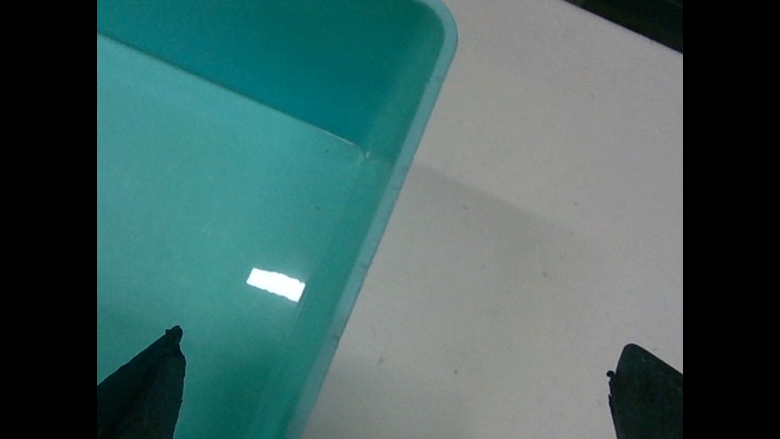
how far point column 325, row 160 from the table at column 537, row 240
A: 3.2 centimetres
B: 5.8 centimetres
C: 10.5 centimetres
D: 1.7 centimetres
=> C
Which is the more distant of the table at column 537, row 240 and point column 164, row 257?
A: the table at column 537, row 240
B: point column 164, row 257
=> A
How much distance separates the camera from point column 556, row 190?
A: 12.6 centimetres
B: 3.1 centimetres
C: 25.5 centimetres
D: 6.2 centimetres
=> C
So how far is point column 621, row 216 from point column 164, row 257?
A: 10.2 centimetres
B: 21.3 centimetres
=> B
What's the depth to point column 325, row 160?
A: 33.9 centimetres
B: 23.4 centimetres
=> B
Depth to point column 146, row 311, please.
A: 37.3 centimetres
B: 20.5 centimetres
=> B
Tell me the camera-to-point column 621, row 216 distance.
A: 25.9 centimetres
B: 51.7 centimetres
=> A
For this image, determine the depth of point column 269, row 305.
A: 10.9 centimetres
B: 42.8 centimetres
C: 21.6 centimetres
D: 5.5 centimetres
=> C
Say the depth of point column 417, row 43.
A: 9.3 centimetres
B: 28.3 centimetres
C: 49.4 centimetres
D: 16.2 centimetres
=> D
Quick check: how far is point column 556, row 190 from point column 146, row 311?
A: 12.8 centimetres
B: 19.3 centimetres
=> B
